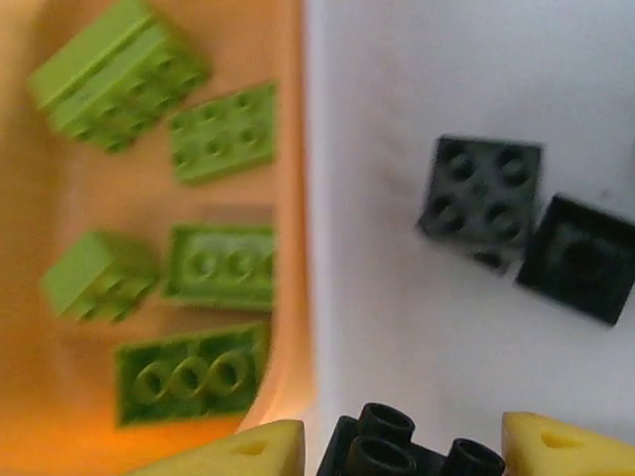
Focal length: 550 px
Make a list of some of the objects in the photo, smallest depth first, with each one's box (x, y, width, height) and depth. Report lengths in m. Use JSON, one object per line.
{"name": "green toy brick", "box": [116, 323, 152, 102], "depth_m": 0.199}
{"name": "green toy brick", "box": [41, 230, 119, 92], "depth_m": 0.211}
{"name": "green toy brick", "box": [164, 225, 112, 85], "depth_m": 0.218}
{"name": "green toy brick", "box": [171, 83, 107, 102], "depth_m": 0.229}

